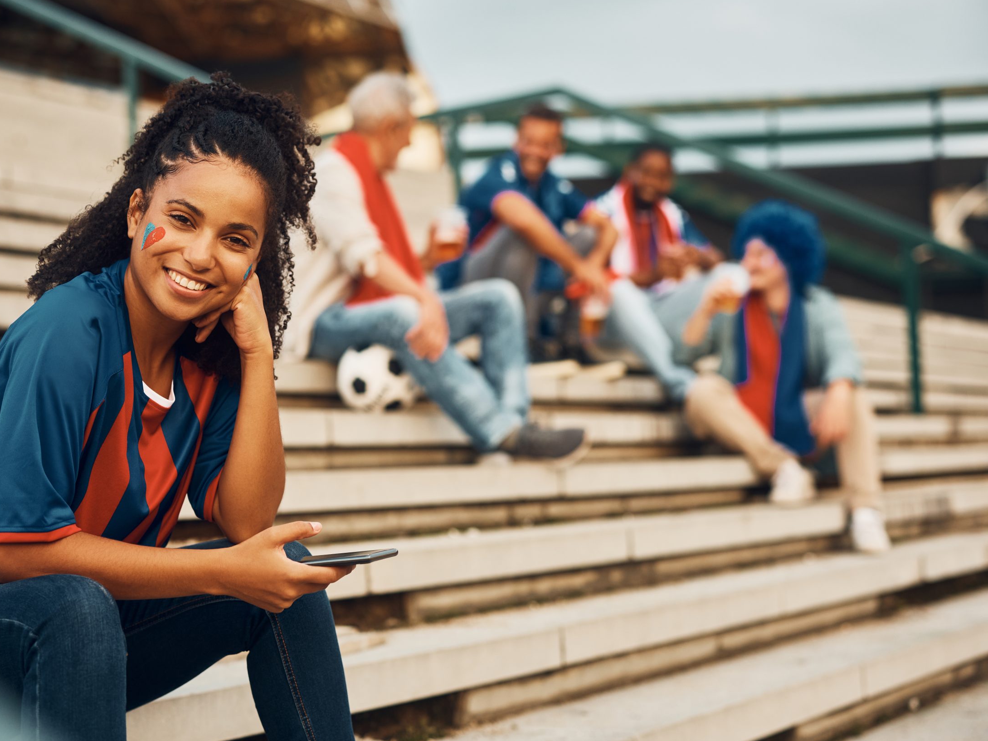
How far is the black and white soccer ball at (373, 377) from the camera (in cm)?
313.9
